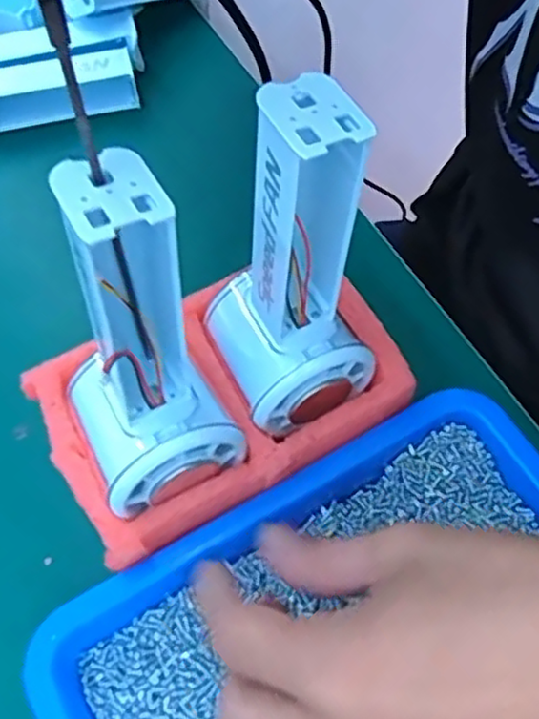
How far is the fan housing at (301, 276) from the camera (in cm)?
25.1
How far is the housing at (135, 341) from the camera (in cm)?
22.4
